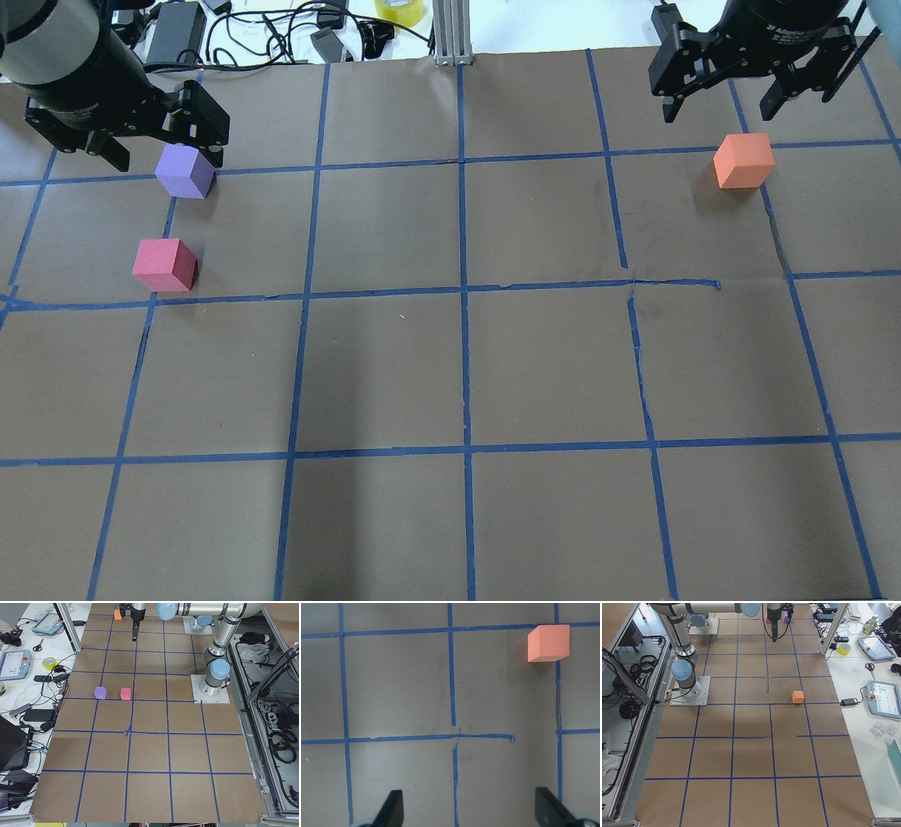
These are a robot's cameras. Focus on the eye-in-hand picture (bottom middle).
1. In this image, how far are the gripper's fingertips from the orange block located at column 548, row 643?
37.7 cm.
